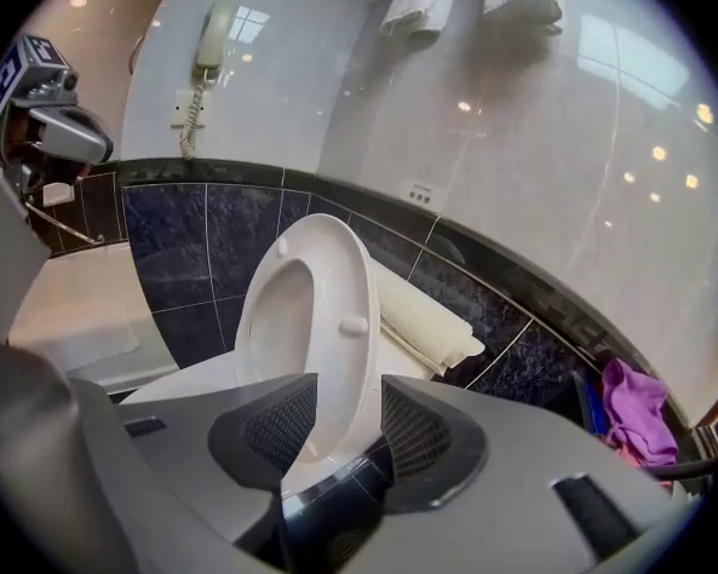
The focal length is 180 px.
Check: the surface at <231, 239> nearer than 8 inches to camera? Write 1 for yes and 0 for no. 0
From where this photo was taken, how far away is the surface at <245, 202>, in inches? 18.3 inches.
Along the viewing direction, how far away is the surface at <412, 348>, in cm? It's 28.2 centimeters away.
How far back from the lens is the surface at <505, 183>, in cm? It's 22.4 centimeters away.
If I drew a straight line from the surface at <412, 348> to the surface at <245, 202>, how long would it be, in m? Best guess: 0.586 meters.
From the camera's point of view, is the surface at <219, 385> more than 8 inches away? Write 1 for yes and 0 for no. 1
